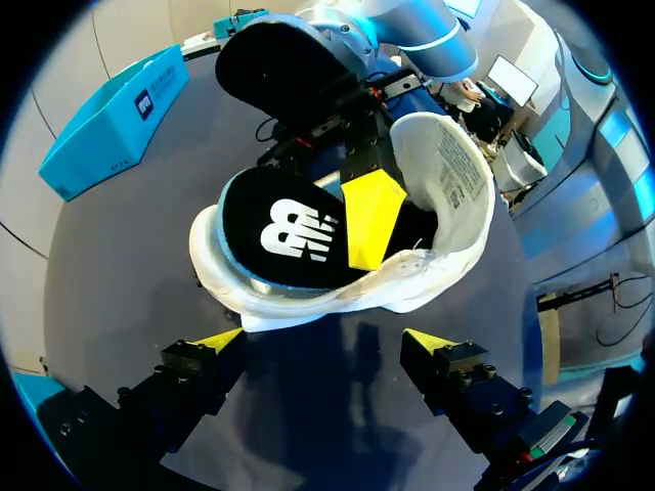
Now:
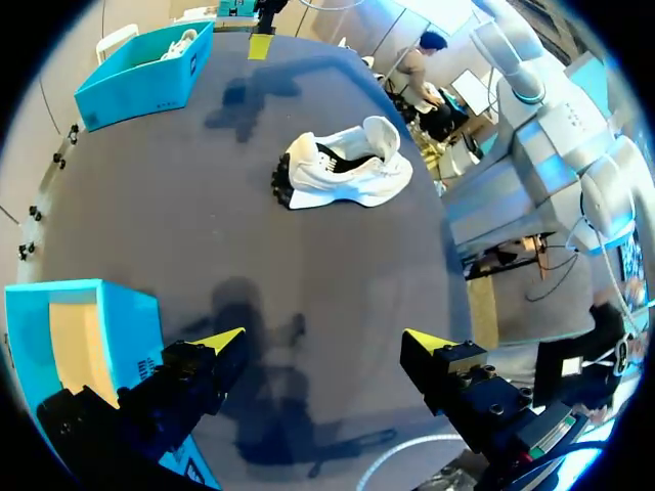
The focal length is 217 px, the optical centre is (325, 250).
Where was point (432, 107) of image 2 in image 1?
[475, 104]
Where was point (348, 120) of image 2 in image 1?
hidden
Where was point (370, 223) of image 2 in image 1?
hidden
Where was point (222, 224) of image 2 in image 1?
hidden
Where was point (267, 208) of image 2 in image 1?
hidden
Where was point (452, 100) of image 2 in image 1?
[493, 93]
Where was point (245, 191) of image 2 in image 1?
[191, 306]
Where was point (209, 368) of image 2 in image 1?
on the gripper
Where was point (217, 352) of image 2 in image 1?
on the gripper
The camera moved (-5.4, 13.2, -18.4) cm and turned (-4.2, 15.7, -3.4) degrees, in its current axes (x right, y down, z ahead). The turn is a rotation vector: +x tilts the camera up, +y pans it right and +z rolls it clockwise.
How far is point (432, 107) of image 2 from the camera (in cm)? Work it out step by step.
In image 1: (475, 104)
Lens distortion: too large to triangulate
Depth by eye ≈ 161.2 cm
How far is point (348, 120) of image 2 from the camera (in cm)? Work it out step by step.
In image 1: hidden, so can't triangulate
Depth by eye ≈ 48.7 cm
